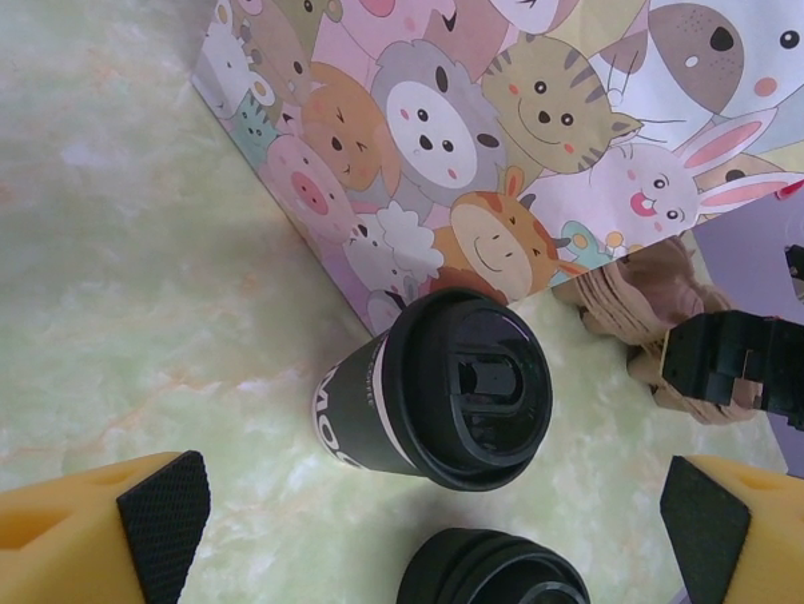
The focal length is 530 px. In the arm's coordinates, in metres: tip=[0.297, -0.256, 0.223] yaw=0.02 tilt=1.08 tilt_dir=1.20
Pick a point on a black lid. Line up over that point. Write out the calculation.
Black lid: pixel (478, 386)
Where the gripper would land: (184, 493)
Offset right in the image ≈ 0.079 m
Offset up in the image ≈ 0.038 m
Image right, in the arm's axes = (cos(yaw), sin(yaw)) = (cos(0.02), sin(0.02)) = (1.000, 0.020)
Image up, in the arm's axes = (-sin(yaw), cos(yaw)) = (-0.020, 1.000)
Move = offset right * image right + offset up * image up = 0.079 * (1.000, 0.020) + 0.038 * (-0.020, 1.000) = (0.078, 0.040) m
Target = tip + move = (0.297, -0.256) + (0.078, 0.040) = (0.375, -0.216) m
Distance to move = sqrt(0.078^2 + 0.040^2) = 0.088 m
Lined up before the move (within 0.02 m)? 0.088 >= 0.02, so no
